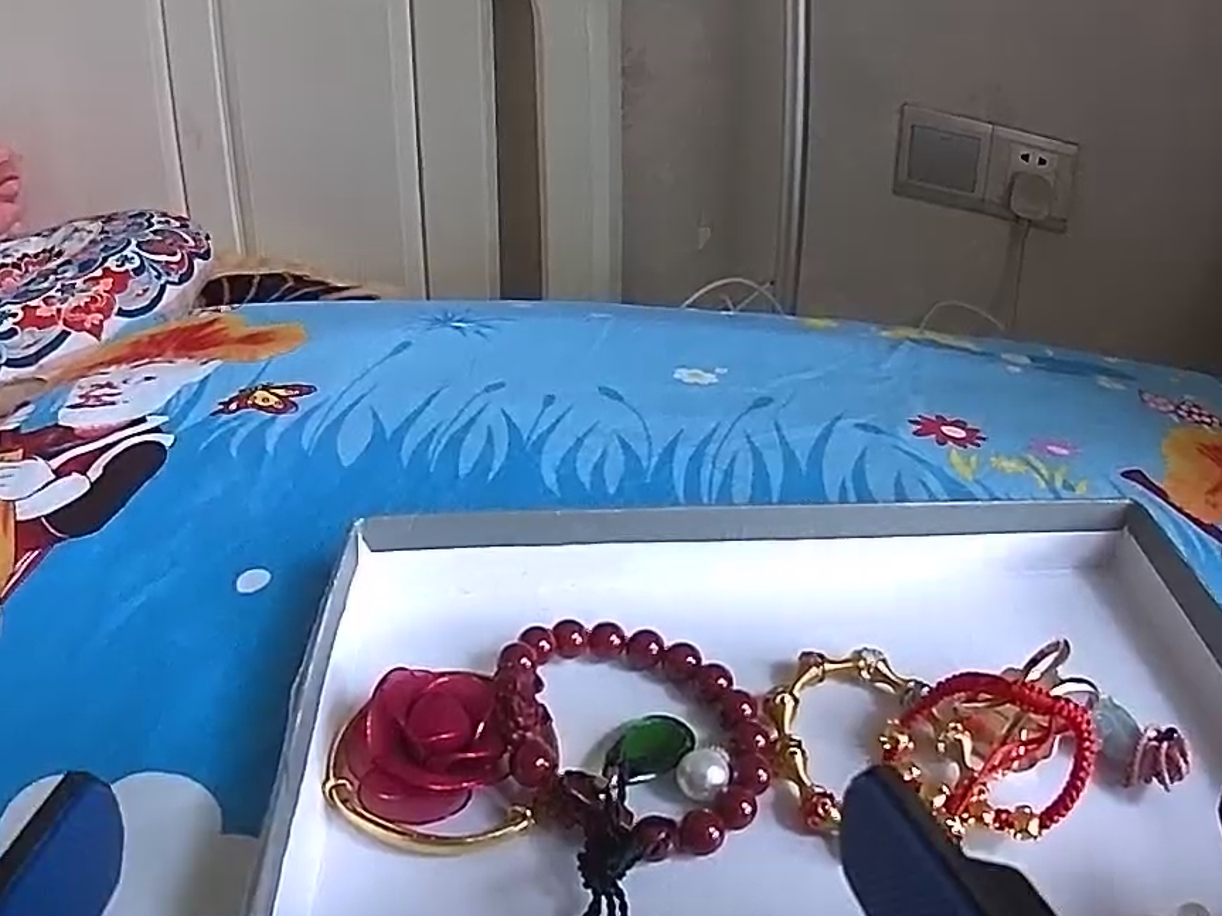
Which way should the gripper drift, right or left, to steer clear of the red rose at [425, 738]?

Right

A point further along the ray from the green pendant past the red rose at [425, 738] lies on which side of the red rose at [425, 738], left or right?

Left

